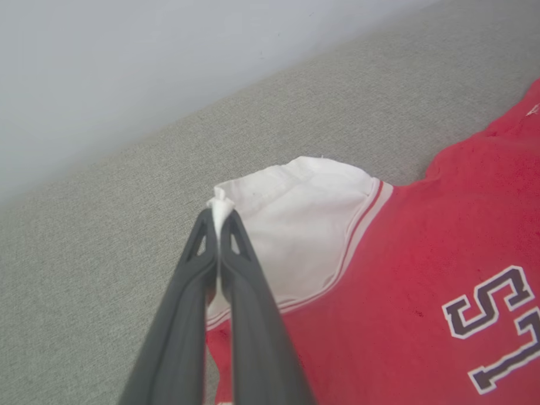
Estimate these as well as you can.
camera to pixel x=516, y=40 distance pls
373 mm
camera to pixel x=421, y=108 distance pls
312 mm
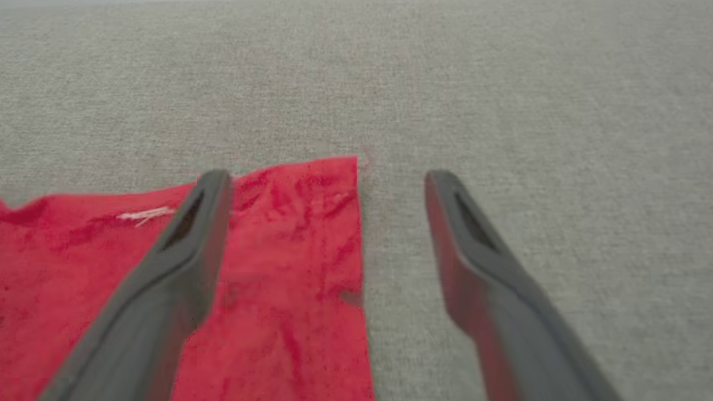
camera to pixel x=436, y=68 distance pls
253 mm
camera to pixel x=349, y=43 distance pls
274 mm
